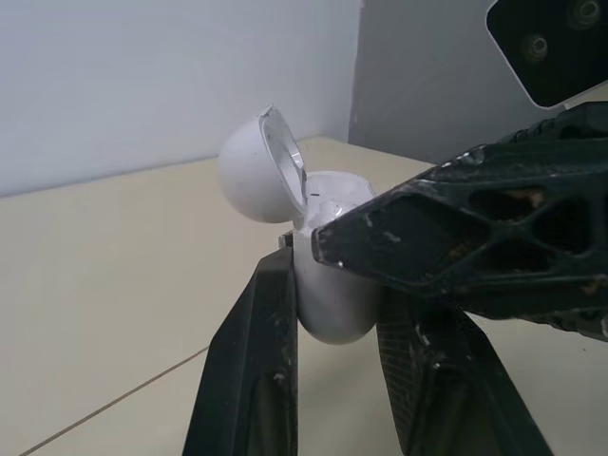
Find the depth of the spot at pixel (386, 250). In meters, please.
0.060 m.

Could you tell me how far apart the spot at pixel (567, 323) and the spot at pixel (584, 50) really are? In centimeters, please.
7.7 cm.

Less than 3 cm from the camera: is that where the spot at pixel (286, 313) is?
No.

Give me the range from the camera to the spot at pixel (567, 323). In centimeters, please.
9.0 cm.

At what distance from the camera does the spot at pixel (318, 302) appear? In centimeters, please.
7.5 cm.

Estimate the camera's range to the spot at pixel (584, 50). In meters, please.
0.106 m.

